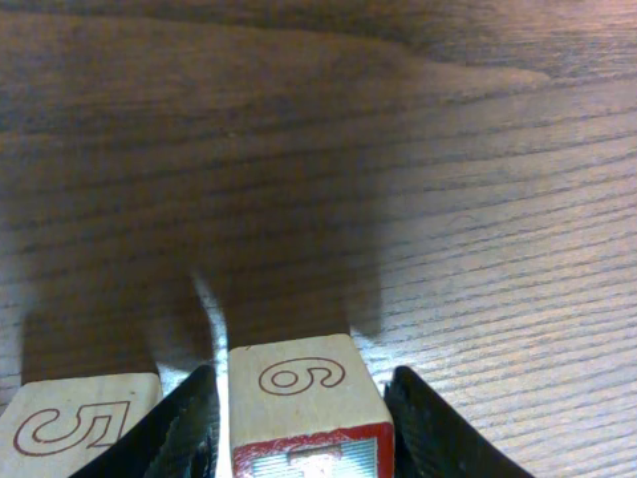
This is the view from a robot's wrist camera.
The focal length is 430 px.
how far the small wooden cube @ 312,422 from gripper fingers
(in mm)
18 mm

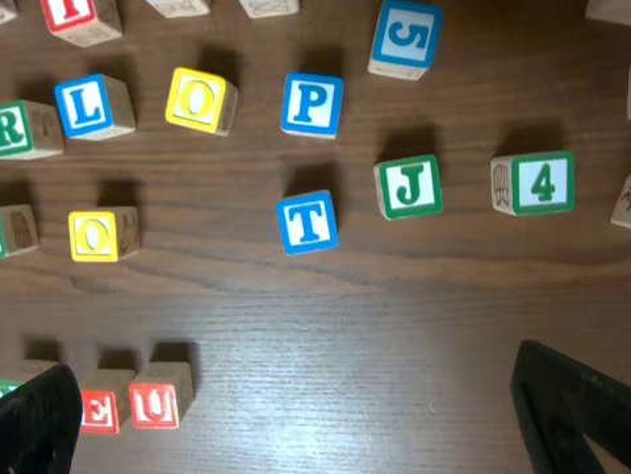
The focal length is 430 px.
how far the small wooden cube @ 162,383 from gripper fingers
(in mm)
192 mm

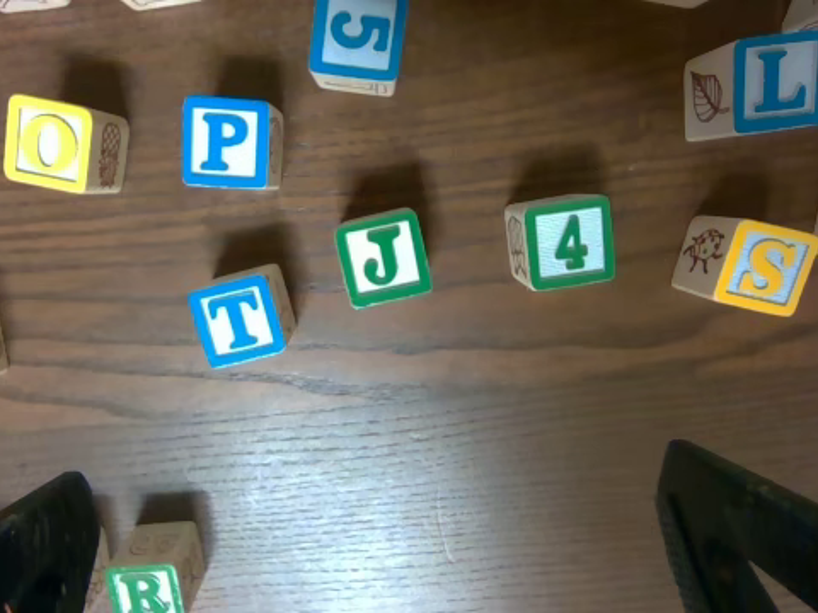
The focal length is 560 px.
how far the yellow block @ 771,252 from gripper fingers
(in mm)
181 mm

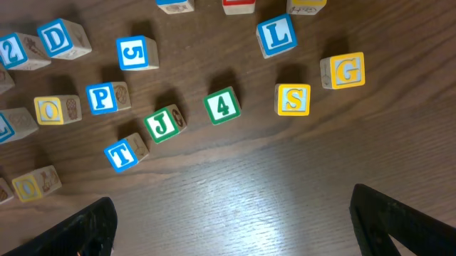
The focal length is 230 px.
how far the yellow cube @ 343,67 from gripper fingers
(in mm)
182 mm

